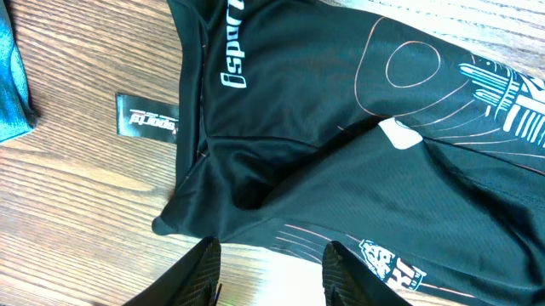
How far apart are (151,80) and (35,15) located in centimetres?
7.6

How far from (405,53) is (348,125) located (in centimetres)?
4.9

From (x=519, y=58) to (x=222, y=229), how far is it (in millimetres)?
213

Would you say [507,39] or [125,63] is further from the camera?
[125,63]

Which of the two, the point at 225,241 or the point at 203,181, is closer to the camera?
the point at 203,181

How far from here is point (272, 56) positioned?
15.5cm

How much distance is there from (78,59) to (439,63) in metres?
0.216

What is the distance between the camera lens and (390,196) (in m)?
0.177

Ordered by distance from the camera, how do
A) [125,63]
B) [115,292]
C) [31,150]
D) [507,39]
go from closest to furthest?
[507,39]
[125,63]
[31,150]
[115,292]

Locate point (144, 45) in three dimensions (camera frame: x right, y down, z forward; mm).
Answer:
(-79, -66, 168)

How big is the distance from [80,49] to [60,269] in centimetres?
24.7

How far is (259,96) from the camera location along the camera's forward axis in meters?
0.168

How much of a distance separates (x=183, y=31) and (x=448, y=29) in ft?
0.475

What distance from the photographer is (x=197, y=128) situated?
186 mm

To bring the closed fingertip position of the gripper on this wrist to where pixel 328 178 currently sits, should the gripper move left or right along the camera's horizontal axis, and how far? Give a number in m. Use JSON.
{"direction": "right", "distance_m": 0.036}

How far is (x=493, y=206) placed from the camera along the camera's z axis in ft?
0.585

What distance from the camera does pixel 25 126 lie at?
0.184 meters

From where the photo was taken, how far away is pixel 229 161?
0.619 ft

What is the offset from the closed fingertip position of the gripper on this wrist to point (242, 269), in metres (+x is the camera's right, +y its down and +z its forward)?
(-0.028, 0.073, 0.158)

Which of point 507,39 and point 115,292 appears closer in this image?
point 507,39

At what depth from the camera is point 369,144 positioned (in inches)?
6.51

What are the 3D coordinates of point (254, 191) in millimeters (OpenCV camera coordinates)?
(-14, 27, 195)

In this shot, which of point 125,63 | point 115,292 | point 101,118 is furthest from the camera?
point 115,292

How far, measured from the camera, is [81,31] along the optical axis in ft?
0.552

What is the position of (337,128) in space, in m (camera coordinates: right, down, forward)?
(0.039, -0.015, 0.170)

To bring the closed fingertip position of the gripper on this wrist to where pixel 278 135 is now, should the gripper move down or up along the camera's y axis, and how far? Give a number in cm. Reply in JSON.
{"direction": "up", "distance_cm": 4.5}

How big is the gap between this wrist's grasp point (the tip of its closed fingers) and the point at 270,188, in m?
0.098
